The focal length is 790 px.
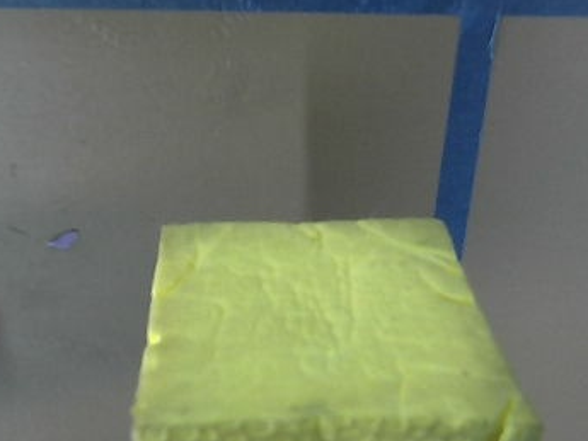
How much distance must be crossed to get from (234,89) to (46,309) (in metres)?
0.088

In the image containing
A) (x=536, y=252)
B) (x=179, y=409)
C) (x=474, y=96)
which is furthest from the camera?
(x=536, y=252)

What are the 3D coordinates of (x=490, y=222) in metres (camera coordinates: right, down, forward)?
(0.056, 0.000, 0.229)

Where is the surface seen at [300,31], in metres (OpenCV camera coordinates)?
(0.002, -0.048, 0.200)

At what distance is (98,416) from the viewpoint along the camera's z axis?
0.251 meters

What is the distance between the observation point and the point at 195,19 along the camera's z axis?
0.645ft

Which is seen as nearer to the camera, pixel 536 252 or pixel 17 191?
pixel 17 191

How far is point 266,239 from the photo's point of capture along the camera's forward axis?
147mm

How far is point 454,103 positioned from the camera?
0.695 ft

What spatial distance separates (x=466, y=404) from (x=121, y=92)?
12.8 cm

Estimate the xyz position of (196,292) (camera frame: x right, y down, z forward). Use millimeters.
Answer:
(-17, 12, 134)

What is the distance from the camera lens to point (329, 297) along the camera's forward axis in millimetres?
133

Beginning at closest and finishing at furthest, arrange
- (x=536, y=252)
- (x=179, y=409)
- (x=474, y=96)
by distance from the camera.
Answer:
(x=179, y=409)
(x=474, y=96)
(x=536, y=252)

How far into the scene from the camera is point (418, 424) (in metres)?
0.112

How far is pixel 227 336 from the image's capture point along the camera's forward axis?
12.4 cm

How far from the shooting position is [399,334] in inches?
4.95

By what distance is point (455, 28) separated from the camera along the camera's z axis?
0.203m

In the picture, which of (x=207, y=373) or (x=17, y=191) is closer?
(x=207, y=373)

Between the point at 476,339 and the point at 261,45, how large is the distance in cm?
10.5

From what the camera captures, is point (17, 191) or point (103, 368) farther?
point (103, 368)

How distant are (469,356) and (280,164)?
10.5 cm

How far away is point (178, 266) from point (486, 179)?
0.113m

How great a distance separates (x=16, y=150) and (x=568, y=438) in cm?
19.8
